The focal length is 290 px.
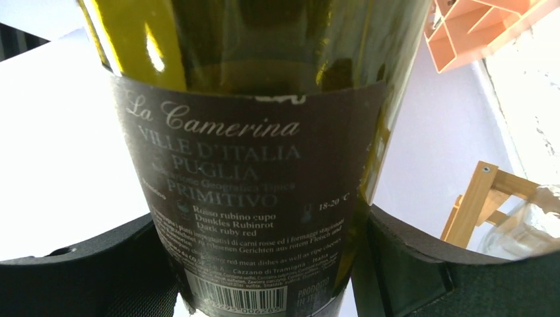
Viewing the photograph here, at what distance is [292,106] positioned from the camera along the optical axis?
0.06 m

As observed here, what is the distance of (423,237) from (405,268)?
0.057 ft

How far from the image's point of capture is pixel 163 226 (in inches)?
3.09

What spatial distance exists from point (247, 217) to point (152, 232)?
4.6 centimetres

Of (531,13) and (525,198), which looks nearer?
(525,198)

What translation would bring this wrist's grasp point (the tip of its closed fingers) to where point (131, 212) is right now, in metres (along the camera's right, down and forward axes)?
(-0.343, 0.099, 0.511)

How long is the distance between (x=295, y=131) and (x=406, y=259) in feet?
0.15

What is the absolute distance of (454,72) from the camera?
57.0 cm

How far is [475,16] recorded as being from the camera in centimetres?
42.1

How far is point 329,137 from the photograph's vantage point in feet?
0.20

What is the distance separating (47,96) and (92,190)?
269 millimetres

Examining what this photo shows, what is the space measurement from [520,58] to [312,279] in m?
0.54

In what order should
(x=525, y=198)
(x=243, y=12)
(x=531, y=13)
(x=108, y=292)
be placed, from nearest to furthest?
1. (x=243, y=12)
2. (x=108, y=292)
3. (x=525, y=198)
4. (x=531, y=13)

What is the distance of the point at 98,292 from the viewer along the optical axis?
66 millimetres

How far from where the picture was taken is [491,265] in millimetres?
44

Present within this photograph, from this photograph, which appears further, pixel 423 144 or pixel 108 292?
pixel 423 144

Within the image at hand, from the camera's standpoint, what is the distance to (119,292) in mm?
74

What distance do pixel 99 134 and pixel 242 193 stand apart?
0.76 meters

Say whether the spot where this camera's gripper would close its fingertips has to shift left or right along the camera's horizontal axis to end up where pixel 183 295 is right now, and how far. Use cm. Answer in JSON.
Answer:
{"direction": "left", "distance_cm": 2.6}

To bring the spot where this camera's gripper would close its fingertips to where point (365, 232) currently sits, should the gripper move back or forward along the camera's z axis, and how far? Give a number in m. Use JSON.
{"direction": "back", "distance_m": 0.043}

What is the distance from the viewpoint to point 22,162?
0.71 meters

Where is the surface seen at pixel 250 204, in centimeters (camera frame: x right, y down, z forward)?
(-0.7, 0.9, 6.4)

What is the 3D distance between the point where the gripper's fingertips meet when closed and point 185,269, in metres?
0.07

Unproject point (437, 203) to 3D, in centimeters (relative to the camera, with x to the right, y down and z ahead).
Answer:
(31.0, 8.4, 57.0)

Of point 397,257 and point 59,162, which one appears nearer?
point 397,257

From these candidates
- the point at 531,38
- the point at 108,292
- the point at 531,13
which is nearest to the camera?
the point at 108,292

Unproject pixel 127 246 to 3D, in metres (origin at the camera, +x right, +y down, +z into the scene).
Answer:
(-0.044, 0.024, 0.080)
